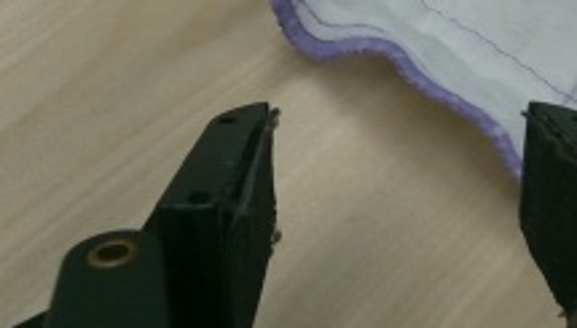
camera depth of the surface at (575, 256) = 3.2 inches
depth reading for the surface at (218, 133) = 3.6 inches
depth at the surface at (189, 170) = 3.2 inches
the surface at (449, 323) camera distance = 5.3 inches
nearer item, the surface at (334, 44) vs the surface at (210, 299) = The surface at (210, 299)
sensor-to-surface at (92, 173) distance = 6.0 inches
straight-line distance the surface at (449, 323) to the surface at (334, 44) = 3.1 inches
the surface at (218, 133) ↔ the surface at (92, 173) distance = 2.8 inches
